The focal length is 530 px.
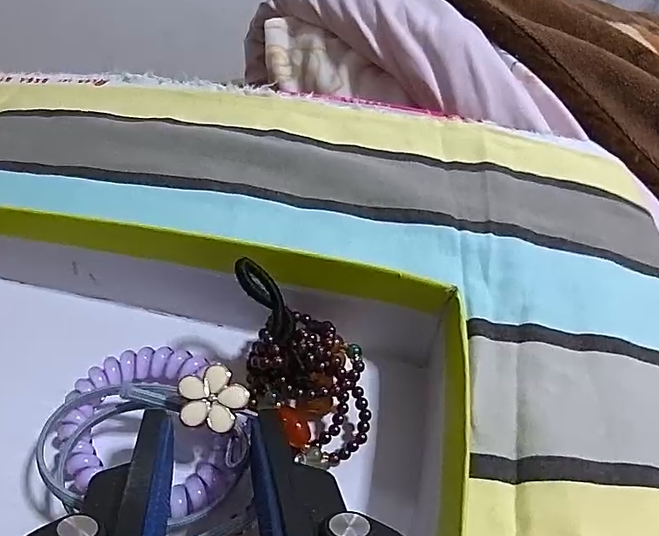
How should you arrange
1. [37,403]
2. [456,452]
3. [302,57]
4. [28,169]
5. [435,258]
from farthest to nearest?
[302,57], [28,169], [435,258], [37,403], [456,452]

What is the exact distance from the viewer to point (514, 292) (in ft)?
0.615

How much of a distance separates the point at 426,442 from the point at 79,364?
4.11 inches

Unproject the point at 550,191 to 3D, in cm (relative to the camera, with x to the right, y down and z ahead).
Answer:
(11.0, -3.7, 24.0)

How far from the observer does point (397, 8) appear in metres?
0.453

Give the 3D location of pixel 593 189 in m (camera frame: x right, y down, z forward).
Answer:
(0.140, -0.041, 0.248)

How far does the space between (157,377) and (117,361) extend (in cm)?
1.3

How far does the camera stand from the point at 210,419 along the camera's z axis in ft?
0.385

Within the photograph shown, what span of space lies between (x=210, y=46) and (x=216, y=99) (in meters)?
1.016

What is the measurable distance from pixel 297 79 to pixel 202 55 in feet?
2.550

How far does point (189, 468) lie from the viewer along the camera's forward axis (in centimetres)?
12.0

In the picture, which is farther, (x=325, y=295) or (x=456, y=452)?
(x=325, y=295)

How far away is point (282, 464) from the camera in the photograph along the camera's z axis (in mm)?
92

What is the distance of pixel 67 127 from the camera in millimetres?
247

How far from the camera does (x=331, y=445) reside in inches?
5.24

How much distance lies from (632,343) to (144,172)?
215 mm

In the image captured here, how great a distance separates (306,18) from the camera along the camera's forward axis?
1.707 ft

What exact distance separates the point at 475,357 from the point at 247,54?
573 mm

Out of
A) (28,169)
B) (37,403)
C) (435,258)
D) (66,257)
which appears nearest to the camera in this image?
(37,403)

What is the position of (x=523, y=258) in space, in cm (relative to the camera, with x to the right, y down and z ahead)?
(7.8, -0.4, 20.1)

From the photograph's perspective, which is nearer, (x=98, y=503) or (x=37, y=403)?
(x=98, y=503)

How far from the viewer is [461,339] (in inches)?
5.08

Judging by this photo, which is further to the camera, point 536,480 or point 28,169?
point 28,169
